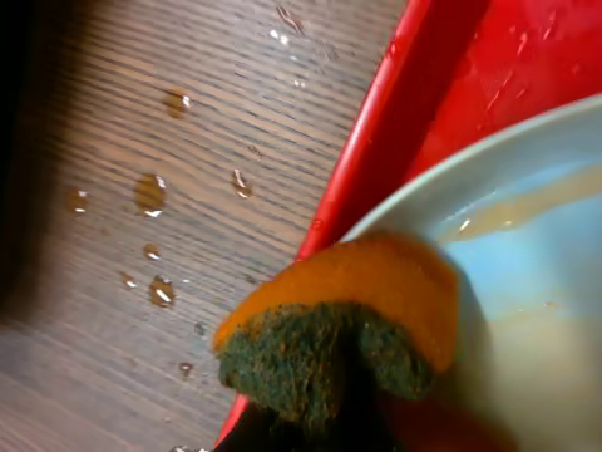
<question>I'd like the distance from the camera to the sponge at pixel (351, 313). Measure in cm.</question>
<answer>around 7.2 cm</answer>
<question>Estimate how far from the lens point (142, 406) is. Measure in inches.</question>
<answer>around 5.7 in</answer>
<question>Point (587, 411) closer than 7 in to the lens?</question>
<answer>yes</answer>
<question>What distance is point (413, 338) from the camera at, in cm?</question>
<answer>around 7.4 cm</answer>
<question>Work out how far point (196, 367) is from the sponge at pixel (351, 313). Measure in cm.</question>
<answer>around 8.0 cm</answer>
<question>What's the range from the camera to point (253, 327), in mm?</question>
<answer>around 72 mm</answer>
